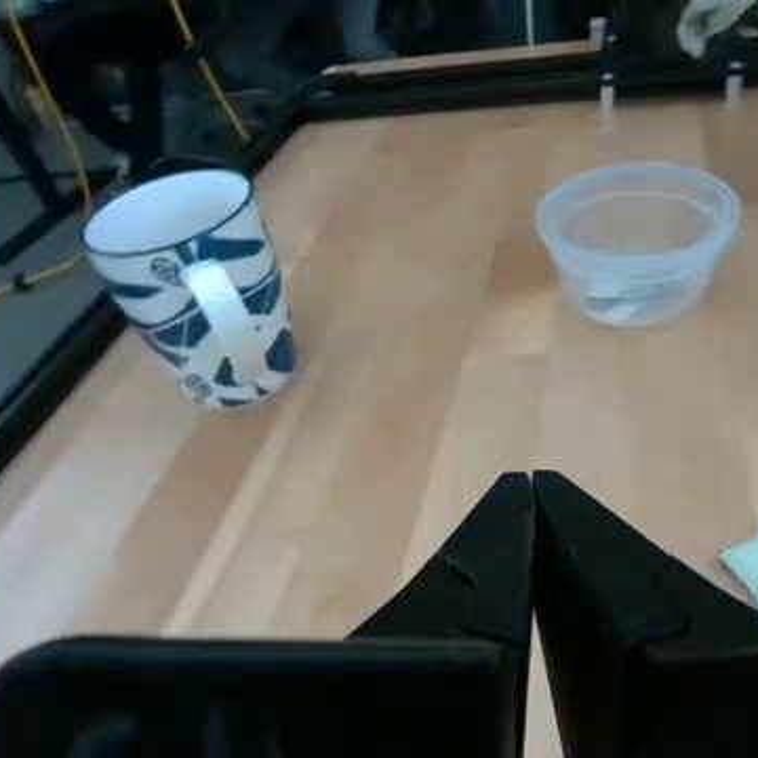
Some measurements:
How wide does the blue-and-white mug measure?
approx. 2.9 inches
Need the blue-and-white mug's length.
approx. 5.0 inches
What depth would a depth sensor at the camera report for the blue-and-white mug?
approx. 13.8 inches
